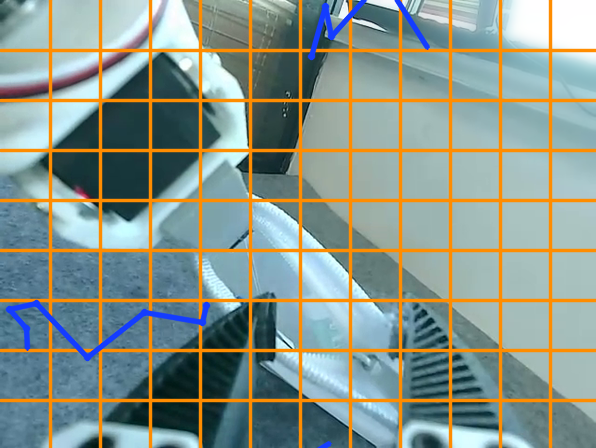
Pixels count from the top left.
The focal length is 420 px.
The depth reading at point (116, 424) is 7.4 centimeters.
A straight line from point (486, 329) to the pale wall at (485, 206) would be 14.3 centimeters long.
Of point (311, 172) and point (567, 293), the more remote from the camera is point (311, 172).
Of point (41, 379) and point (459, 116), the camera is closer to point (41, 379).
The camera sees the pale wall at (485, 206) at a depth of 48.7 centimeters.
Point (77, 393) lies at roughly 25.5 centimeters from the camera.
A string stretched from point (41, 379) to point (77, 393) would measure 2.3 centimeters.
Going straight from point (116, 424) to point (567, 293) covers 45.8 centimeters.
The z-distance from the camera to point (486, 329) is 48.8 centimeters.
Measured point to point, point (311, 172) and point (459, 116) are 27.7 centimeters apart.
